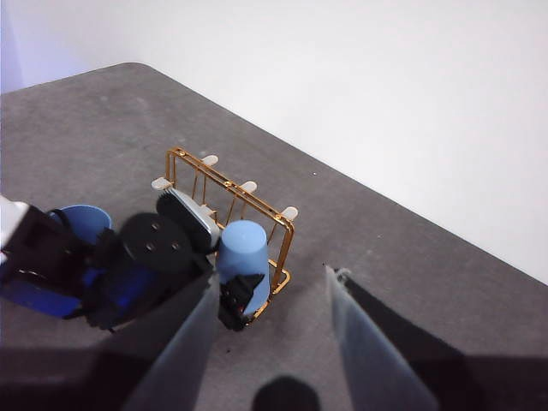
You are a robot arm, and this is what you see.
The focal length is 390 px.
Along the horizontal axis, is the gripper to the left of the held cup at (x=244, y=248)? Reply YES or NO.
NO
the spot where the rack at (x=282, y=224) is: what camera-relative move (left/right, up/down, forward/back) gets the held cup at (x=244, y=248) there? Use m. Roughly is fine.
0.04 m right, 0.01 m up, 0.16 m forward
